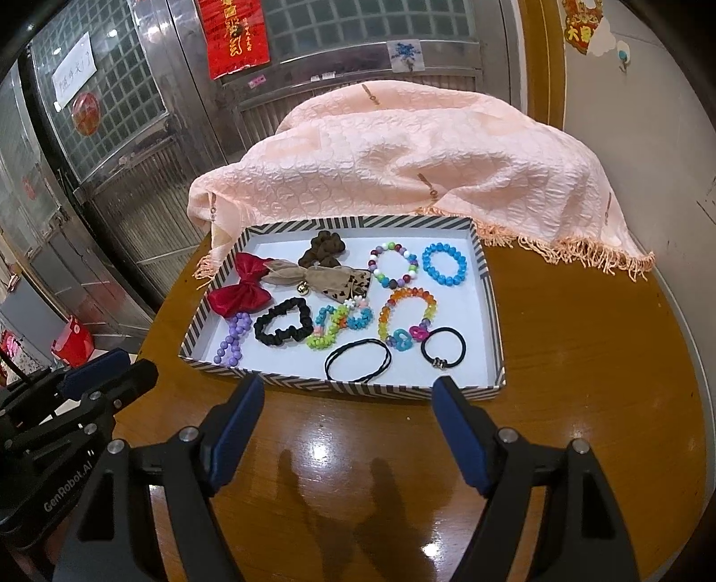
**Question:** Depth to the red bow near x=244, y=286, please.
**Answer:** Roughly 33.6 centimeters.

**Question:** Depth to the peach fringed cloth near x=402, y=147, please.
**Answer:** Roughly 37.3 centimeters.

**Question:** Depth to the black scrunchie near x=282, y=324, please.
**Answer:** Roughly 31.1 centimeters.

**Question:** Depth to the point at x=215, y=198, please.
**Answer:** Roughly 38.4 centimeters.

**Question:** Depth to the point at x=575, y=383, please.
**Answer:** Roughly 19.4 centimeters.

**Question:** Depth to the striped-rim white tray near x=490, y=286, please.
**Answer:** Roughly 24.8 centimeters.

